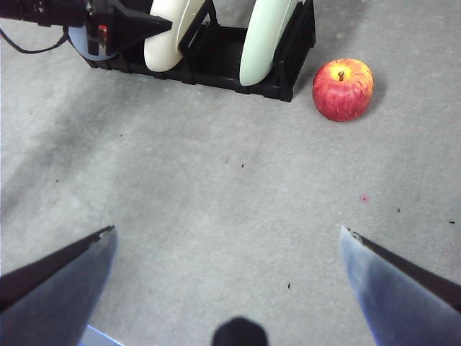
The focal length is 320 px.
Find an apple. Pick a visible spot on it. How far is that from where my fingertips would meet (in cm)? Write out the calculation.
Where the fingertips would meet: at (235, 234), depth ≈ 13.4 cm
Apple: at (343, 89), depth ≈ 37.7 cm
Ahead = object depth - fingertip depth = 37.7 - 13.4 = 24.3 cm
Right of the fingertips ≈ 12.5 cm
Down from the fingertips ≈ -12.1 cm
Straight-line distance = sqrt(ahead^2 + right^2 + down^2) = sqrt(24.3^2 + 12.5^2 + (-12.1)^2) = 29.9 cm
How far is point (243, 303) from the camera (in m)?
0.362
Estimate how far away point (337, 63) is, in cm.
39.7
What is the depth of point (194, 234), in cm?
41.3
